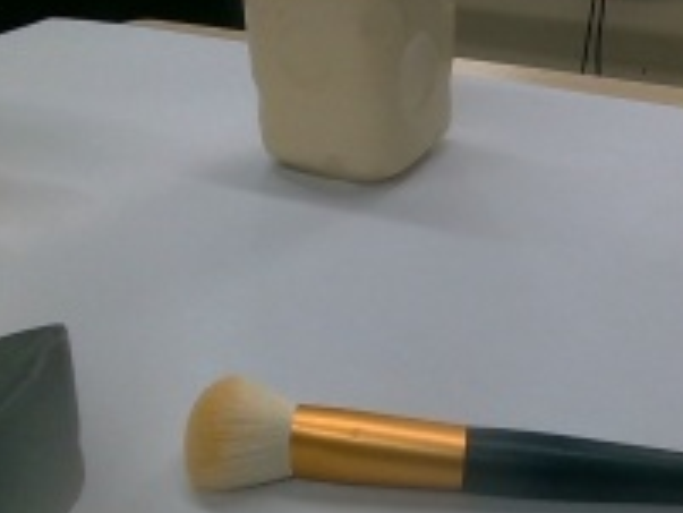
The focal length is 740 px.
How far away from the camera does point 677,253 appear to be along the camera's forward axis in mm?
291

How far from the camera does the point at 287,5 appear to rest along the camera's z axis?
32.9 cm

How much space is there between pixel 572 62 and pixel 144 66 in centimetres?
117.3

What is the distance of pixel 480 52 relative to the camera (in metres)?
1.611

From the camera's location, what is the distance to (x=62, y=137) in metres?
0.439

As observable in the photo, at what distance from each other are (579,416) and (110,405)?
5.72 inches

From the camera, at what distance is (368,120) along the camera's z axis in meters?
0.339

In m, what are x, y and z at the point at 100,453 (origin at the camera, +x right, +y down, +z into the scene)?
(-0.071, 0.058, 0.216)

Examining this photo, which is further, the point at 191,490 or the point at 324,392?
the point at 324,392

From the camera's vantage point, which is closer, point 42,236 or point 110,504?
point 110,504

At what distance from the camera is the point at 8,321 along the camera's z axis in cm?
27.9

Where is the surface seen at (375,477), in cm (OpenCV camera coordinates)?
(0.9, 5.9, 19.3)

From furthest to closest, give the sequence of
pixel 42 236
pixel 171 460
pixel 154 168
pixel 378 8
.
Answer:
pixel 154 168 > pixel 42 236 > pixel 378 8 > pixel 171 460

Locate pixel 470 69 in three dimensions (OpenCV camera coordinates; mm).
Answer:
(99, -142, 571)

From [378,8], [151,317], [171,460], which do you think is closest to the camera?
[171,460]

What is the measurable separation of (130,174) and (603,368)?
258mm

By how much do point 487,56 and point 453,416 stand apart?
1.493 meters

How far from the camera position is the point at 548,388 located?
227 millimetres

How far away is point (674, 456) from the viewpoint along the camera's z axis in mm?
187

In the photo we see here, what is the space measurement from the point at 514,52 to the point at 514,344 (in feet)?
4.713

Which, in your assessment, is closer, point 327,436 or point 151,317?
point 327,436

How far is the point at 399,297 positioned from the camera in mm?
276

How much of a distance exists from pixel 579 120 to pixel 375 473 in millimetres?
289
